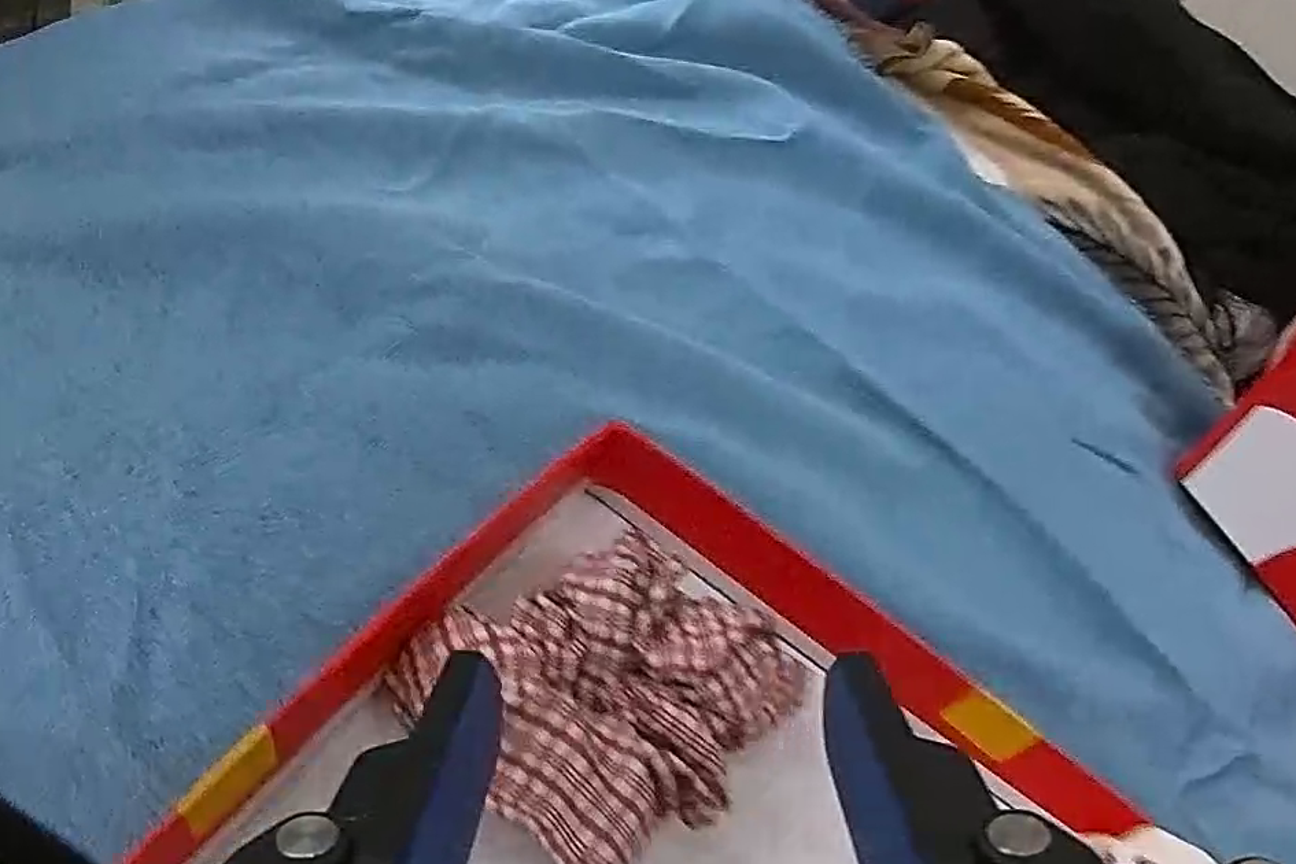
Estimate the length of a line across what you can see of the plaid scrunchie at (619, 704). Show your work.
True size ≈ 6.5 cm
Edge pixels: (523, 598), (722, 814)
Size in the image = √((722 - 523)² + (814 - 598)²) = 294 px
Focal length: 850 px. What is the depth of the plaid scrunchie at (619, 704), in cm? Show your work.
Distance = focal length × true size / size in the image = 850 × 6.5 / 294 = 18.8 cm
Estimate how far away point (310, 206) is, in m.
0.267
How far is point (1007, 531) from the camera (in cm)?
30.8
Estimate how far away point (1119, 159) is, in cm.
48.1
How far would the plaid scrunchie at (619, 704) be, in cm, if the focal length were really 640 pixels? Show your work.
Distance = focal length × true size / size in the image = 640 × 6.5 / 294 = 14.1 cm
